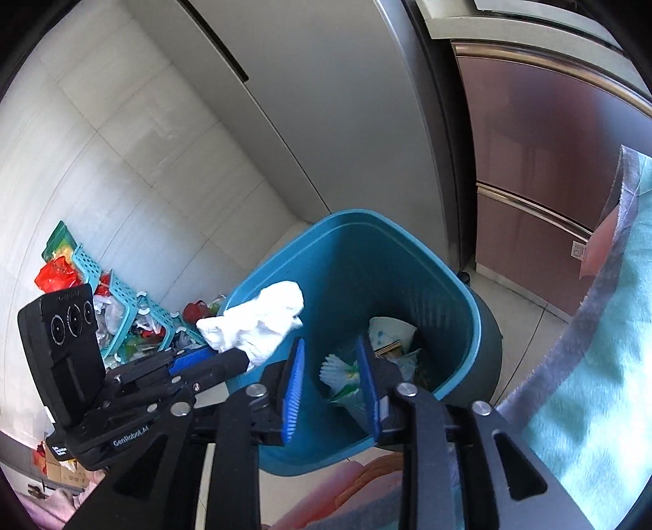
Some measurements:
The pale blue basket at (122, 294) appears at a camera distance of seven hundred eighty-five millimetres.
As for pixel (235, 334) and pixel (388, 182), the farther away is pixel (388, 182).
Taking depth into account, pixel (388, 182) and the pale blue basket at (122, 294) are one thousand seventy-one millimetres apart.
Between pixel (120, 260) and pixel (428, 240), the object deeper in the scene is pixel (120, 260).
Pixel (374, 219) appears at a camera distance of two hundred twelve millimetres.
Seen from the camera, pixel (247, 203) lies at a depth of one thousand one hundred seventy-three millimetres.
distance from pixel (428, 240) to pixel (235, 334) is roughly six hundred seventeen millimetres
